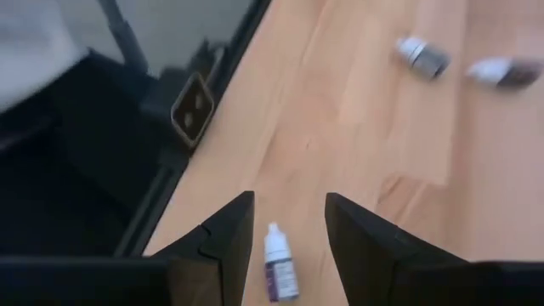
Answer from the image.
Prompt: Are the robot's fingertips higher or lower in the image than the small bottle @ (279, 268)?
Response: higher

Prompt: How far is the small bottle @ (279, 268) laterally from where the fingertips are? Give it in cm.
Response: 0.5 cm left

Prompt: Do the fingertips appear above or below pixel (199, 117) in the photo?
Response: below

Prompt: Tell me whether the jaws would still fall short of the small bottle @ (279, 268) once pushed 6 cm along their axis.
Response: no

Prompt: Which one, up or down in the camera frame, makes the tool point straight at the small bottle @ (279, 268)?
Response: down

